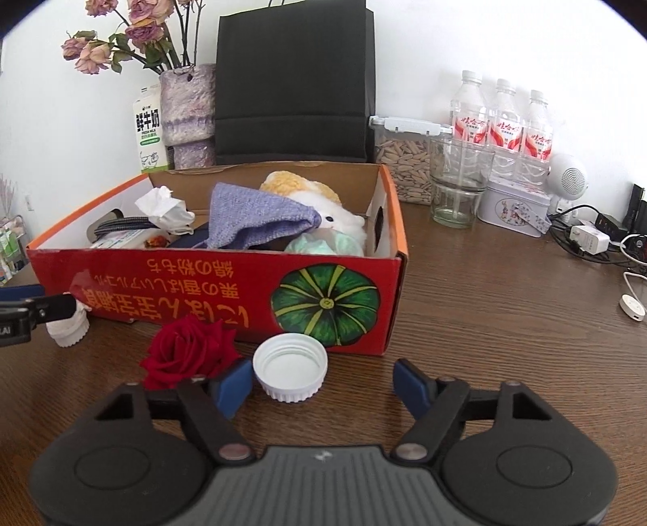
[request] Measured against the plush toy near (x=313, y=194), does the tissue sit left or right in the frame?
[reply] left
[request] Tell me whether the carton near (x=338, y=300) has to head closer to the camera or farther from the camera to reach the plush toy.
[reply] farther
[request] If the carton near (x=338, y=300) stays put, which way does the tissue go to reach it, right or left?
[reply] right
[request] To put the tissue where the cap near (x=290, y=362) is, should it go right or left in the photo?
[reply] right
[request] Up or down: where is the cap near (x=290, y=362) in the image relative to the plush toy?
[reply] down
